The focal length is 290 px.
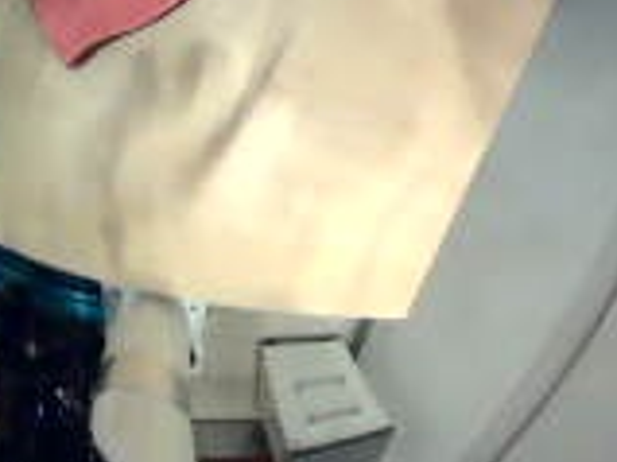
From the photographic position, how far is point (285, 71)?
0.854 feet

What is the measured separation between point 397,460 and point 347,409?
1.135 ft

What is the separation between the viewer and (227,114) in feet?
0.877

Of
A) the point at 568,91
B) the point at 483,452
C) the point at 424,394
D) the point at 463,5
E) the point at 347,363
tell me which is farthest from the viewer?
the point at 347,363

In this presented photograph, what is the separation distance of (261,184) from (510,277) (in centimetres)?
73.0

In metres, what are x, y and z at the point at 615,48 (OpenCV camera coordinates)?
(0.779, -0.537, 0.398)

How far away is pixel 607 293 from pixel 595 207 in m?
0.219

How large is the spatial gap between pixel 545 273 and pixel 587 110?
1.590 ft

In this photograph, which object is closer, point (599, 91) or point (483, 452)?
point (599, 91)

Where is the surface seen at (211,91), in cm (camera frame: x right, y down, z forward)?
(-9.4, -11.9, 25.6)

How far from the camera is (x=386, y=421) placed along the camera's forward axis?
0.967m

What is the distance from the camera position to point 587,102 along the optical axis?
1.601ft

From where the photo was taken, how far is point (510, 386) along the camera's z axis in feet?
2.022

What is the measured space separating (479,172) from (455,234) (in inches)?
9.17

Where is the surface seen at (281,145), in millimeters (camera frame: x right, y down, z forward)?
(-29, -81, 289)

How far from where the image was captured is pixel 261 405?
52.26 inches

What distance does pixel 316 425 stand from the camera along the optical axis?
3.090 ft

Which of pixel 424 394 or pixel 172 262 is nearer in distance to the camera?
pixel 172 262

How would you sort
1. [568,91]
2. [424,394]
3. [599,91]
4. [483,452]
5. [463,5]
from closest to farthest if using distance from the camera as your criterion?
[463,5] < [599,91] < [568,91] < [483,452] < [424,394]

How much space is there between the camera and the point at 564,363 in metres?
0.484

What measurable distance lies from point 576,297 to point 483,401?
439mm

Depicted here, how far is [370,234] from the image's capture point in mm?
353
